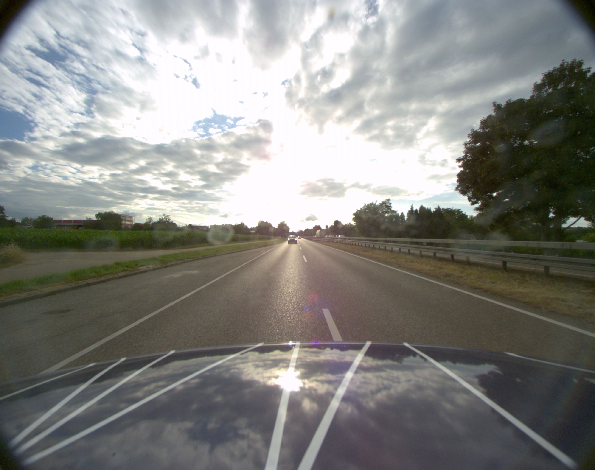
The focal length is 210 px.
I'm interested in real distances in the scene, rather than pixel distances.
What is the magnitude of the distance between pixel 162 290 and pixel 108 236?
72.4ft

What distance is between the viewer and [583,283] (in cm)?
616

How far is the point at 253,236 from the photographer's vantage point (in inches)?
2449

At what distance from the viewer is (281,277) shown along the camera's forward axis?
8427 mm

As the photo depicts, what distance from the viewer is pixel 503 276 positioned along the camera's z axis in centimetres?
759

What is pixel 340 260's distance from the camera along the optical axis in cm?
1328

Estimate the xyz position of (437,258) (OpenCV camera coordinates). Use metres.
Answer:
(8.20, 1.26, 12.37)

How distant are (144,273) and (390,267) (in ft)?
36.5

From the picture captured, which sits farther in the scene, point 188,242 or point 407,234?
point 407,234

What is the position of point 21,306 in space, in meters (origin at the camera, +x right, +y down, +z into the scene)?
(-6.66, 1.66, 5.03)

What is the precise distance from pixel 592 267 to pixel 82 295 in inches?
544

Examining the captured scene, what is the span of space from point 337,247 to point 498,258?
17.0 m

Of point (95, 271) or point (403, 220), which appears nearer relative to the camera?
point (95, 271)

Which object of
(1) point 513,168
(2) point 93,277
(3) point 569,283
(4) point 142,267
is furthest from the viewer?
(1) point 513,168

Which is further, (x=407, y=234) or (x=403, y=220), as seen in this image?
(x=403, y=220)

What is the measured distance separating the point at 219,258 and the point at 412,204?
49.3 metres

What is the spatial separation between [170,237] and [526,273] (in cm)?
2632

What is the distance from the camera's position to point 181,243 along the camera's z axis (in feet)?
78.8

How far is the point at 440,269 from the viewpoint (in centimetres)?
887

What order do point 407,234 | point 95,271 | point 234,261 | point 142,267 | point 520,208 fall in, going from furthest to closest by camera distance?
point 407,234, point 520,208, point 234,261, point 142,267, point 95,271

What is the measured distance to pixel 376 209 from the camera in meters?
51.1

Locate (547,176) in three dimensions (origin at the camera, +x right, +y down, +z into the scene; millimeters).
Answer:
(15791, -3836, 13269)

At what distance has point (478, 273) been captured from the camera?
27.2ft
